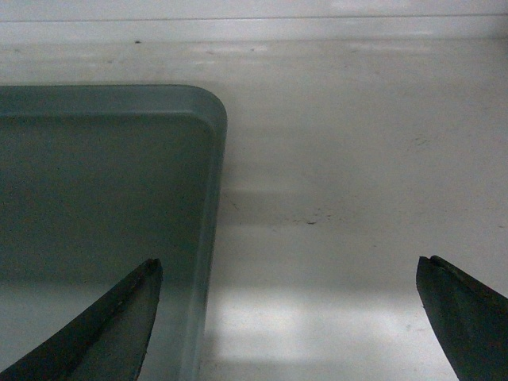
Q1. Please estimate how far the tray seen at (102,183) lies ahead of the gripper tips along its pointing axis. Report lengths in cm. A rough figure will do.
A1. 8

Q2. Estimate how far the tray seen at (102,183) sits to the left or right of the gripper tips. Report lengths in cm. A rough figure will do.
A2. left: 10

